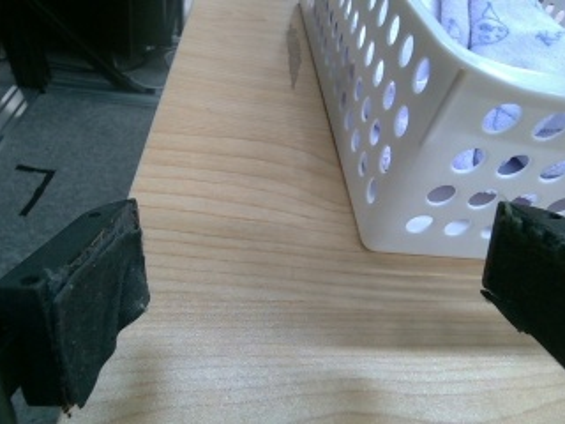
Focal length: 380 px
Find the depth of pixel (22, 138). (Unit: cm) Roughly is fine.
100 centimeters

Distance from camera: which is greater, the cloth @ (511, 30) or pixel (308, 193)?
the cloth @ (511, 30)

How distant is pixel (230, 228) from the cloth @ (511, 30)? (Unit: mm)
177 millimeters

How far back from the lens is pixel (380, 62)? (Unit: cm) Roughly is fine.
14 centimeters

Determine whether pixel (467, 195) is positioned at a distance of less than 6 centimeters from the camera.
no

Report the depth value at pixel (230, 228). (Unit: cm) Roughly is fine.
14 centimeters

